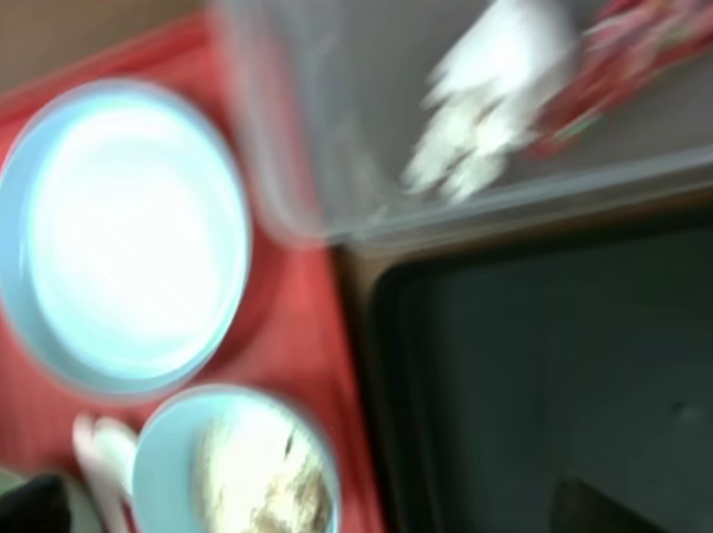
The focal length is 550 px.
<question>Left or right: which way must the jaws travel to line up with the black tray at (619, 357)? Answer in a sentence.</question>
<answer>It's right for the black tray.</answer>
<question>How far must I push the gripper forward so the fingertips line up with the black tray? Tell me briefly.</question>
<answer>152 millimeters more.</answer>
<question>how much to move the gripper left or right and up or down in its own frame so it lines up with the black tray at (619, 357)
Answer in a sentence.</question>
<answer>It's 148 millimeters to the right and 61 millimeters down.</answer>
